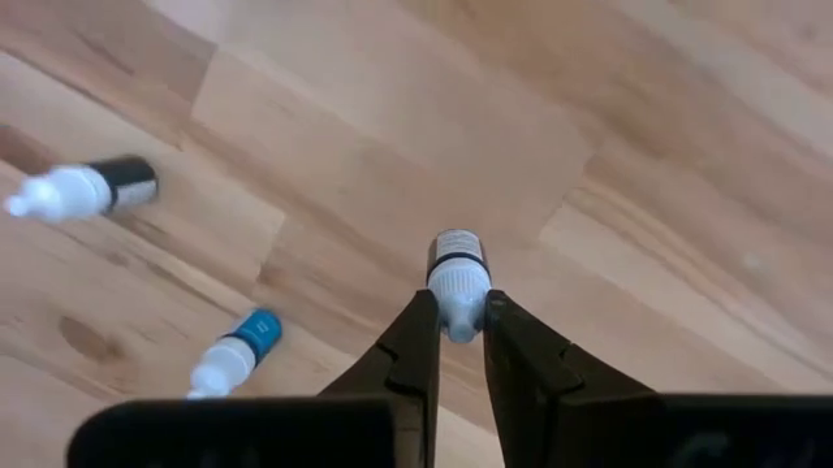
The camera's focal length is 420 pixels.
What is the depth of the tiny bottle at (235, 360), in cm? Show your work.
True size ≈ 1.7 cm
Edges: (217, 342), (249, 374)
Apparent size = √((249 - 217)² + (374 - 342)²) = 45 px
Depth = focal length · true size / apparent size = 420 · 1.7 / 45 = 15.9 cm
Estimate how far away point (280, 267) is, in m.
0.171
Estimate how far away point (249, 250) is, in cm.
17.1
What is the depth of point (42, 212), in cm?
12.9
